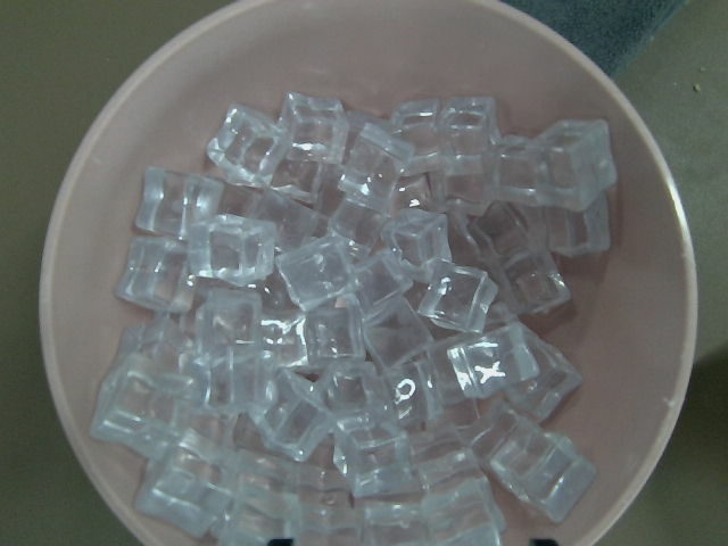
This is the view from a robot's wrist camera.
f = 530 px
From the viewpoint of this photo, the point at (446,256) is 0.218 m away.
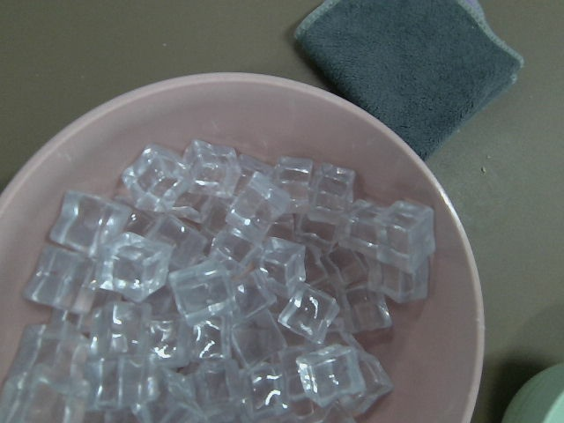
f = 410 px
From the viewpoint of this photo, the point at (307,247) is 0.222 m away.
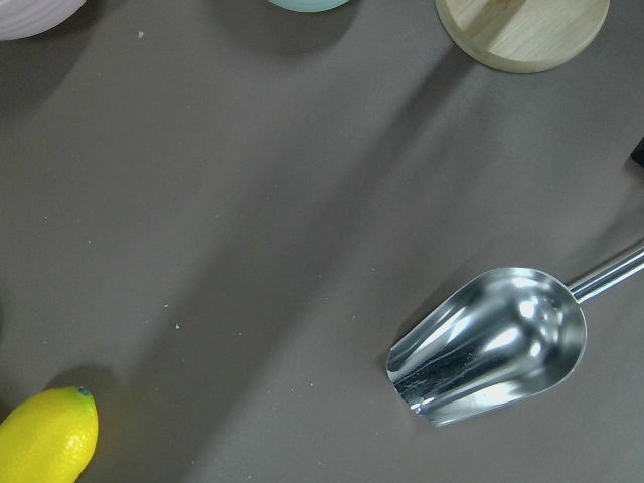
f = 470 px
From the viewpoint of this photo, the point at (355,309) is 0.377 m away.
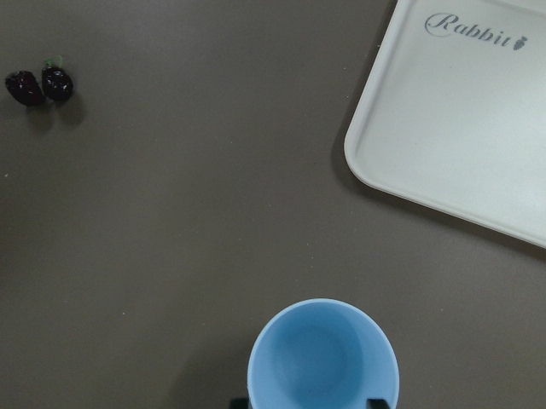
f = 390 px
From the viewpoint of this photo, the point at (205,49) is 0.354 m away.
